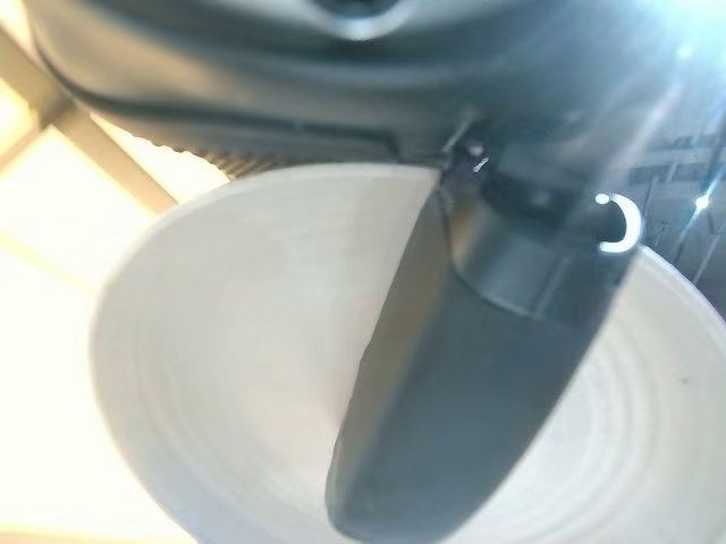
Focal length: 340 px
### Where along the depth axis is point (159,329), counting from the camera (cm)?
8.2

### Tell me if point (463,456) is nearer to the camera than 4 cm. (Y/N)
N

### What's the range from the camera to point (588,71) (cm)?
6.1

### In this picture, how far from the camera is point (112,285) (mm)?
72

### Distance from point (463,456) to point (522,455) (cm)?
1.4

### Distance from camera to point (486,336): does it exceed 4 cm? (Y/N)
Y

